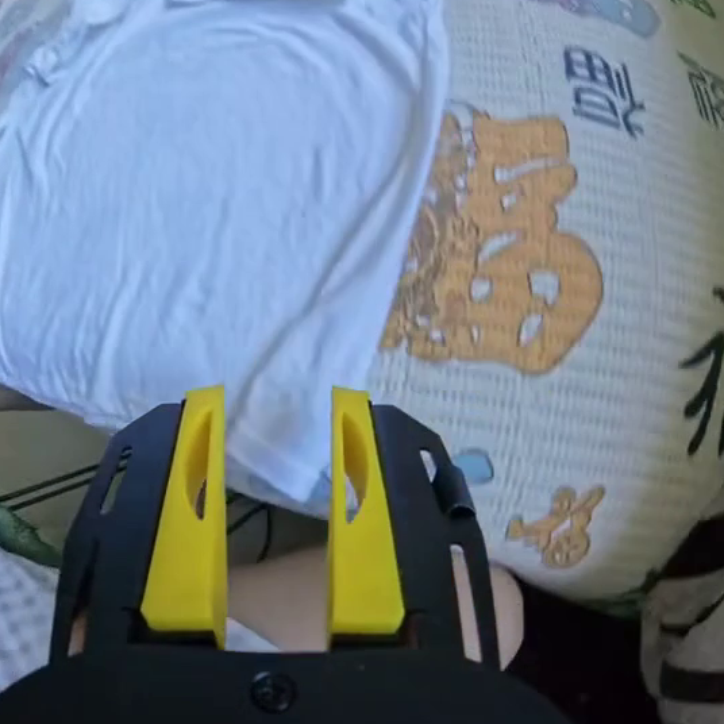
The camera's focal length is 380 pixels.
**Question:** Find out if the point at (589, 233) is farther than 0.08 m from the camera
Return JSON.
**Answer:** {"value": true}

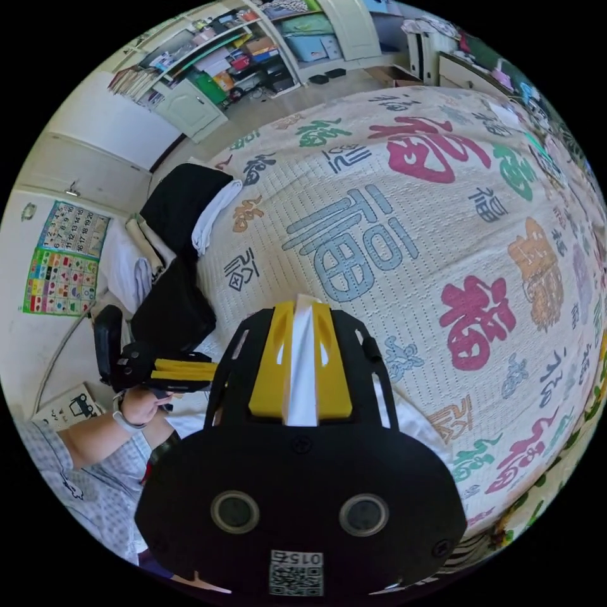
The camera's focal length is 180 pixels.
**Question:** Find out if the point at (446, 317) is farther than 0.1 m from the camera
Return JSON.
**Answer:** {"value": true}

